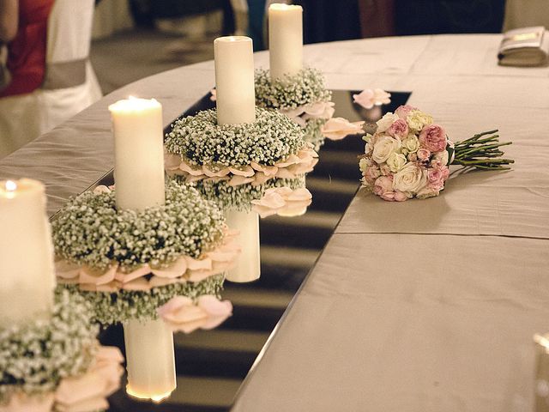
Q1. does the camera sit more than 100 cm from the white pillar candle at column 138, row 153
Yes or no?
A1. Yes.

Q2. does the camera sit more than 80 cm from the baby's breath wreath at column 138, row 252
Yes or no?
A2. Yes.

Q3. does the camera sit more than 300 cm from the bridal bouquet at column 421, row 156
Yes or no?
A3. No.

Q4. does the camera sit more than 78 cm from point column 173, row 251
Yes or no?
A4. Yes.

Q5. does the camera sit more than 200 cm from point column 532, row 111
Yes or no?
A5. Yes.

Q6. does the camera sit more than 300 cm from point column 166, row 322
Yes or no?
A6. No.

